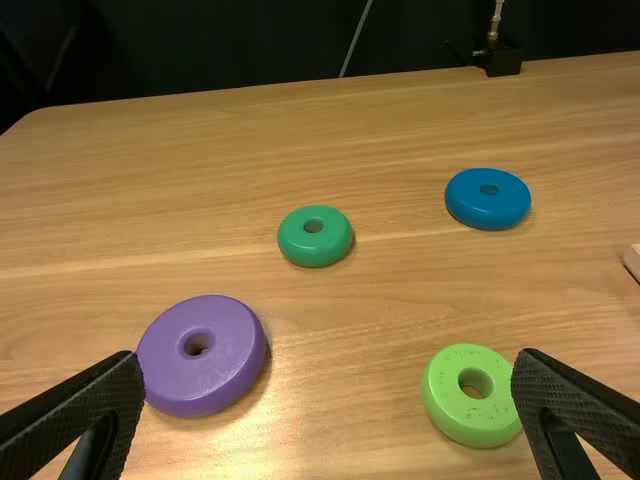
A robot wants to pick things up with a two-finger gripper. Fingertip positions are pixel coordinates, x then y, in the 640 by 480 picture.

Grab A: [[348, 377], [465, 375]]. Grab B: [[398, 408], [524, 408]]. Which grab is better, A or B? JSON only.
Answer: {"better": "B", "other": "finger_hits_object"}

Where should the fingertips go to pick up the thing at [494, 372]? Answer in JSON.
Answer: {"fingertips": [[403, 372], [538, 436]]}

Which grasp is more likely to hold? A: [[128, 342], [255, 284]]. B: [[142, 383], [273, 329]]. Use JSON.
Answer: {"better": "B", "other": "slips"}

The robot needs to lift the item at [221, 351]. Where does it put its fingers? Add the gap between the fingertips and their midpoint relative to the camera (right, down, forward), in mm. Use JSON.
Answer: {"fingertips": [[137, 394], [275, 318]], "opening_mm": 90, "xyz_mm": [-69, 71, 239]}

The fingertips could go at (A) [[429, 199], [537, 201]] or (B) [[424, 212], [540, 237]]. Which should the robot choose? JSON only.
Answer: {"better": "A", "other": "slips"}

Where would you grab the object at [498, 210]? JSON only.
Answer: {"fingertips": [[432, 194], [542, 215]]}

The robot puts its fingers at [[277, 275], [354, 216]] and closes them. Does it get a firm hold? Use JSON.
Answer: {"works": true}

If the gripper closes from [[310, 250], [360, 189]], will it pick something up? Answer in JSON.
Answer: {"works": false, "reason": "finger_hits_object"}

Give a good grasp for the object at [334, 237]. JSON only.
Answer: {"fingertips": [[264, 247], [365, 235]]}

